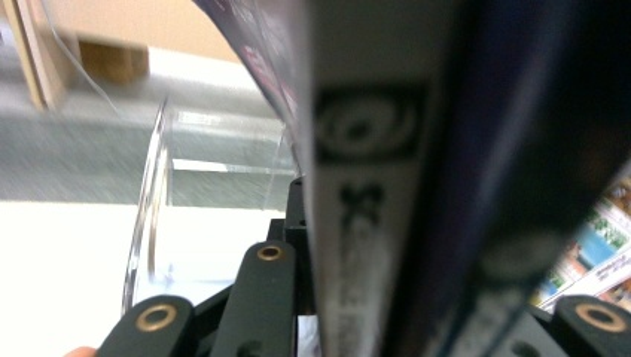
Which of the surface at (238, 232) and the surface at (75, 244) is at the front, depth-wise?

The surface at (75, 244), I think.

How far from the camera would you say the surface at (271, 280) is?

Maybe 7.1 cm.

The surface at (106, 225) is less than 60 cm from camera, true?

yes

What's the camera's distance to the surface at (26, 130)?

Roughly 118.5 cm.

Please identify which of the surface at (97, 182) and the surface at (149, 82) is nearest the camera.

It looks like the surface at (97, 182) is nearer.

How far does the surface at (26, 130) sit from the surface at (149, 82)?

It's about 62.4 cm.

